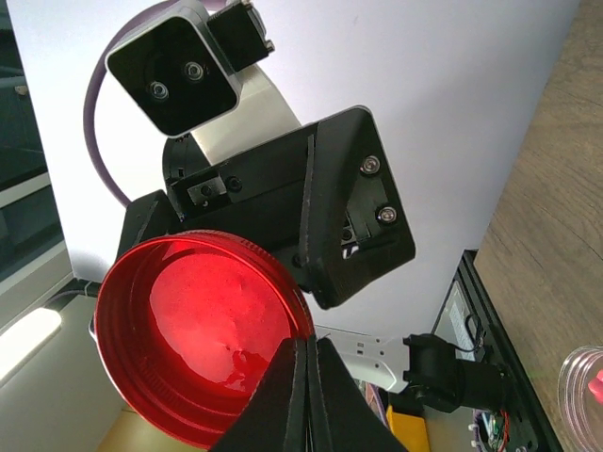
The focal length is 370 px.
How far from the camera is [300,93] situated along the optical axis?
65.7 cm

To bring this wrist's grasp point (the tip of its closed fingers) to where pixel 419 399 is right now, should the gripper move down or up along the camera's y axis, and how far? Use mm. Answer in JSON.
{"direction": "down", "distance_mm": 198}

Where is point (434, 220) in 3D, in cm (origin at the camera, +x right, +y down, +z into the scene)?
(27.0, -1.0, 73.3)

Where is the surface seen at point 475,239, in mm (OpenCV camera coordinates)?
(354, 28, 738)

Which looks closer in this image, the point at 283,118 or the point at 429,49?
the point at 283,118

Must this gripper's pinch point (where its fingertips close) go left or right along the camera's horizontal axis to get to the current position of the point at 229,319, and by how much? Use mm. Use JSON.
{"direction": "left", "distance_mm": 22}

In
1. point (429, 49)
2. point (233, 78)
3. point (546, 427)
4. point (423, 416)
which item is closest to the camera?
point (233, 78)

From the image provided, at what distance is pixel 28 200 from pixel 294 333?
2.90 m

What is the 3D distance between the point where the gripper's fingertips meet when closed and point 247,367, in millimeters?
27

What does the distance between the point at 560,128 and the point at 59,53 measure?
2.797 ft

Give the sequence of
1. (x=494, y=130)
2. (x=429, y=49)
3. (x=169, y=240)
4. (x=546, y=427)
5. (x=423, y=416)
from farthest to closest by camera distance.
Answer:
(x=423, y=416)
(x=494, y=130)
(x=429, y=49)
(x=546, y=427)
(x=169, y=240)

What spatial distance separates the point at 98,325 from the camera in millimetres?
112

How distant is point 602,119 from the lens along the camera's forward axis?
40.9cm

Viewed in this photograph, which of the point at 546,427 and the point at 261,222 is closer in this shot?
the point at 261,222

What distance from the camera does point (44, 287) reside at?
7.480ft

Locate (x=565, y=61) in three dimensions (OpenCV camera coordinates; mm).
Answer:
(366, -226, 501)

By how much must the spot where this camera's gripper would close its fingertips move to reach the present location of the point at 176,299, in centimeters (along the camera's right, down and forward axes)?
(-3.9, -1.2, 1.7)

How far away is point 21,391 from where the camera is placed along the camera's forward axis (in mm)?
2004

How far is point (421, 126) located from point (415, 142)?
30mm

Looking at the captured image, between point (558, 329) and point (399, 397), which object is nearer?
point (558, 329)

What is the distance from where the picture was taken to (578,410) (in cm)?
22.5

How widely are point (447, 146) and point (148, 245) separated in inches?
25.65

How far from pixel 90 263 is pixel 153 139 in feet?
1.39

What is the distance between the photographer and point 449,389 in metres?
0.48

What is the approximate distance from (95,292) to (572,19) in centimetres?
113.1

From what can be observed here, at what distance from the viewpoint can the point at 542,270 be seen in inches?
18.67

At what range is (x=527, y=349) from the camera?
0.48 meters
